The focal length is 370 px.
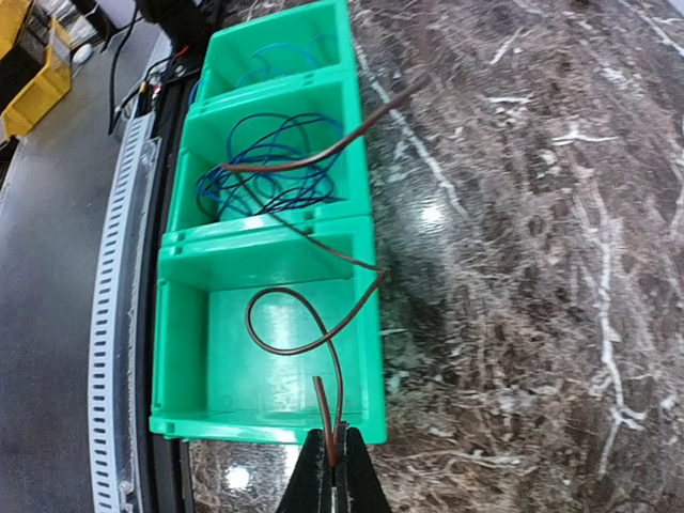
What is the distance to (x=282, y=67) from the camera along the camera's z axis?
0.353 meters

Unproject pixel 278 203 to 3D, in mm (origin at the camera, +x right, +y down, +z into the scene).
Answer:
(-45, -45, 304)

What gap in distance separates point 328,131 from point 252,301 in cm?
15.1

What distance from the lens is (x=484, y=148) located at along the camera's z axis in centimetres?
28.4

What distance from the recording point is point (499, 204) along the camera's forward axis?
0.264 m

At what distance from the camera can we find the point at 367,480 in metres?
0.067

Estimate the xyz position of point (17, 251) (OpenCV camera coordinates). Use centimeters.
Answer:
(-46.7, -0.8, 40.6)

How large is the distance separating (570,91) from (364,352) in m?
0.321

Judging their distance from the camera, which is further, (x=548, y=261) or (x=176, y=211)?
(x=176, y=211)

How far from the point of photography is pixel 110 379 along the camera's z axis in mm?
291

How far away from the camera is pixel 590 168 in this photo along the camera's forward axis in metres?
0.254

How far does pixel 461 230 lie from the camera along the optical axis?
0.871 feet

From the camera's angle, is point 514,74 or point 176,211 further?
point 514,74

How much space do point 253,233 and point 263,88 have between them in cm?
12.5

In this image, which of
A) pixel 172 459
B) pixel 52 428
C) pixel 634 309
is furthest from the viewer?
pixel 52 428

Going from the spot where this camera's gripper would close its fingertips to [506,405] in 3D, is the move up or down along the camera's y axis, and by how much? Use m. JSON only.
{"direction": "down", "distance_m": 0.048}

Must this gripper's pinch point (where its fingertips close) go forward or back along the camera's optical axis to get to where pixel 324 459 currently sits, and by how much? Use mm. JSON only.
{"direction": "back", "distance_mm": 17}

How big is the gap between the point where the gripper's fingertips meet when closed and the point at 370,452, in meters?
0.158

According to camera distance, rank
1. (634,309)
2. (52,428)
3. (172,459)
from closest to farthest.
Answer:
(634,309) < (172,459) < (52,428)

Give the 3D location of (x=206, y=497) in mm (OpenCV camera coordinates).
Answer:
(-100, 191, 237)

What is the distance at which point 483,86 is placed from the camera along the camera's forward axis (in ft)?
1.007

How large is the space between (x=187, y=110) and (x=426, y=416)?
0.407m

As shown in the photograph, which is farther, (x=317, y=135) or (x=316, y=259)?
(x=317, y=135)

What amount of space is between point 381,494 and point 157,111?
0.480m

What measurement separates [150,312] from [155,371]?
8.3 centimetres

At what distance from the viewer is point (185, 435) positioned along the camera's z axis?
18.2 cm

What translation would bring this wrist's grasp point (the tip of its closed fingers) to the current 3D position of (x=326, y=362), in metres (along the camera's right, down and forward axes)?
(-0.004, 0.023, 0.159)
